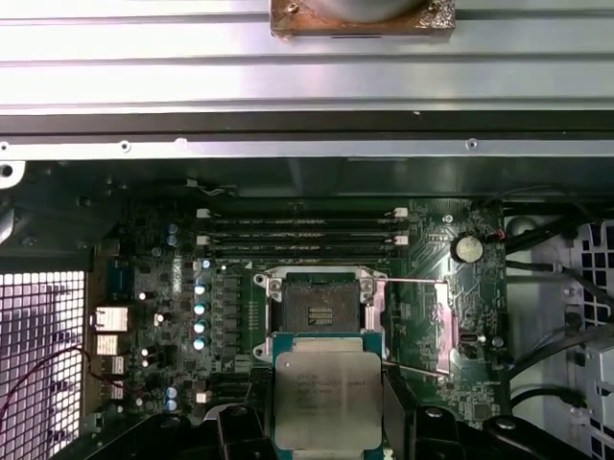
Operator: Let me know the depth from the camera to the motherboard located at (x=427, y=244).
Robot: Depth: 11.6 inches.
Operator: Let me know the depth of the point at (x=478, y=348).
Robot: Depth: 11.3 inches.
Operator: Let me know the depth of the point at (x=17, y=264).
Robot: Depth: 7.9 inches.
